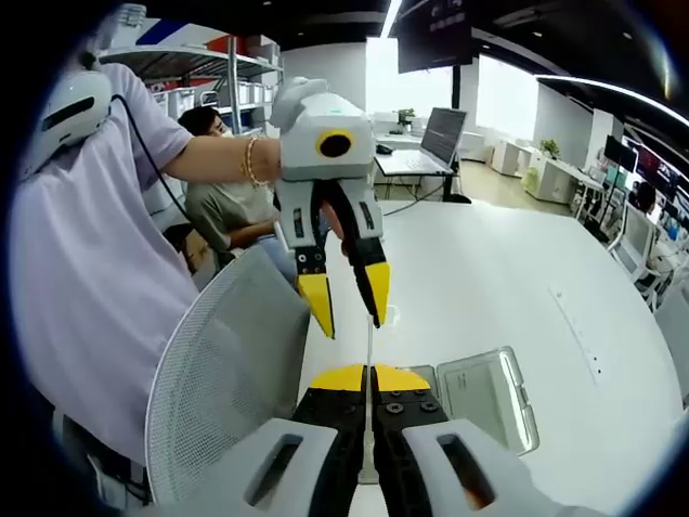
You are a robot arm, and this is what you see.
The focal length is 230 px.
Q: which is deeper the point at (475,338) or the point at (471,270)
A: The point at (471,270)
Q: Give me the range from the camera to the point at (310,237). I need it in m.
A: Approx. 0.172 m
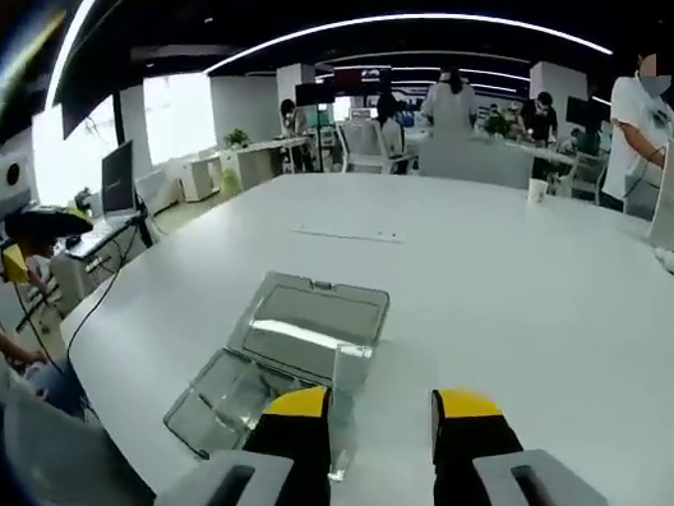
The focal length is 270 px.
Q: which is deeper the point at (232,115) or the point at (312,113)
A: The point at (232,115)
Q: Give me the range from the camera to the point at (566,260). I need it in m.
A: Approx. 0.419 m
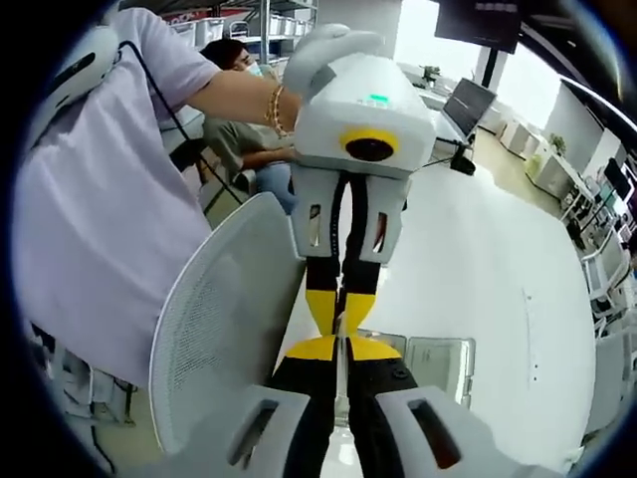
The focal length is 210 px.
Q: which is deeper the point at (316,144) or the point at (266,136)
A: The point at (266,136)
Q: Give me the range from the camera to the point at (184,168). I need it in m.
A: Approx. 1.203 m
